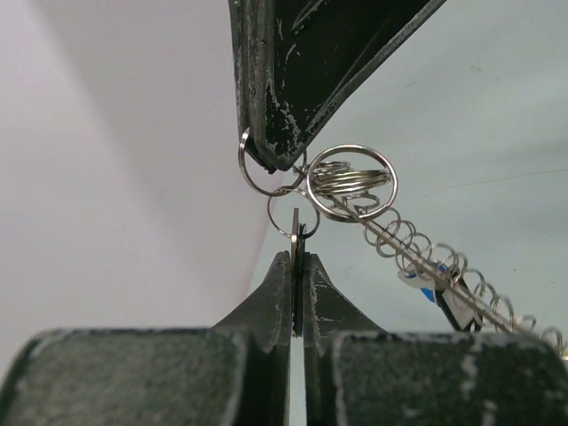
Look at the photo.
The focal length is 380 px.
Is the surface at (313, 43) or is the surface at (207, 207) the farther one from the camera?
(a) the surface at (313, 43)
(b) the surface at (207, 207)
b
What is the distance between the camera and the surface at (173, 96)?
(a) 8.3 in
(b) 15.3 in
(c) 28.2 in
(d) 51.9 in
c
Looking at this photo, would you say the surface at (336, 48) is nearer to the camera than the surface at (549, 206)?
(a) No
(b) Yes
b
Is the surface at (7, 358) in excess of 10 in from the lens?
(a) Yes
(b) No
a
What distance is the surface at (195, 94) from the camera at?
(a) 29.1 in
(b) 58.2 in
a
